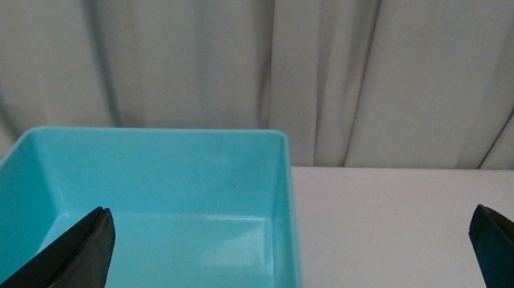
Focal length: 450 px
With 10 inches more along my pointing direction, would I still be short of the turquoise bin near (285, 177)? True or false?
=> False.
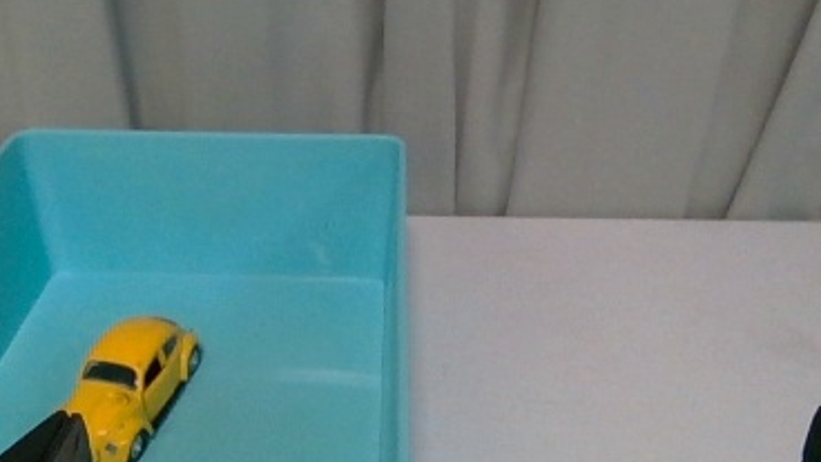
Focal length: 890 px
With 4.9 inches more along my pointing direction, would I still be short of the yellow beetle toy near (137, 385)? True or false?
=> True.
